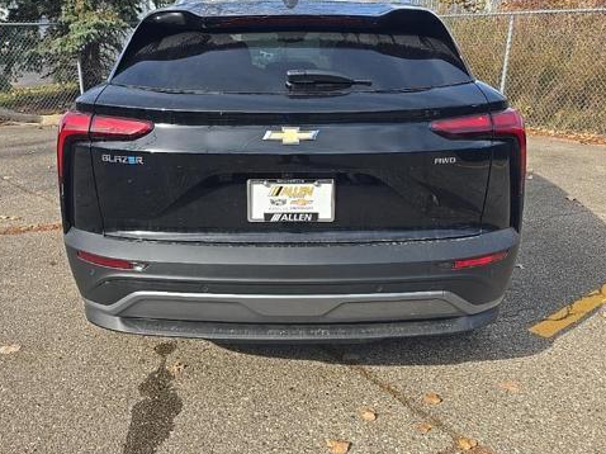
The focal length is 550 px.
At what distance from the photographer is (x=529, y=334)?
10.6 feet

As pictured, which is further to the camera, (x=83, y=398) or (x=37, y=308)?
(x=37, y=308)

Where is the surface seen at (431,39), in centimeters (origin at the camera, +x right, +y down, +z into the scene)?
(63, -91, 266)

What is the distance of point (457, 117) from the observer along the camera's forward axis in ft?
7.41

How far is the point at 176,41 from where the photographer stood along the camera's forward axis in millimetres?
2569

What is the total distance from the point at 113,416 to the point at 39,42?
11072mm

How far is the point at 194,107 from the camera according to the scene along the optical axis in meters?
2.17

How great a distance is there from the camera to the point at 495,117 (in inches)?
92.2

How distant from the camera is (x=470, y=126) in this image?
7.47 ft

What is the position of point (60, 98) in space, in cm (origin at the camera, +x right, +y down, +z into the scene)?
(-554, -294, 1234)

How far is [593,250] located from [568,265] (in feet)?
1.58

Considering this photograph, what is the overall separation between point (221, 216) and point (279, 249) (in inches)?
10.8

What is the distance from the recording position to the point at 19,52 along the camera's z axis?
11.5 meters

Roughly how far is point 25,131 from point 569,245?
30.8 feet

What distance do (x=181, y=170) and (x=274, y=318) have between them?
2.38ft

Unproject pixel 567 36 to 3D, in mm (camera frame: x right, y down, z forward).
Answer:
(4605, -3329, 9583)

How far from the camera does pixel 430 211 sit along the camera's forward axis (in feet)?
7.56

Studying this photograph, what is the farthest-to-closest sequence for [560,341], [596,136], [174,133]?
[596,136] → [560,341] → [174,133]

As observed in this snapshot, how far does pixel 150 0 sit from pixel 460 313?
11.9m

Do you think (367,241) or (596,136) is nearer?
(367,241)

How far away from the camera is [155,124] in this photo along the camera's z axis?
2.17 meters

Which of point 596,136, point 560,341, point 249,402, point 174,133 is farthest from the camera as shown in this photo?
point 596,136

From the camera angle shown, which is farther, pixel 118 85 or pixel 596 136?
pixel 596 136
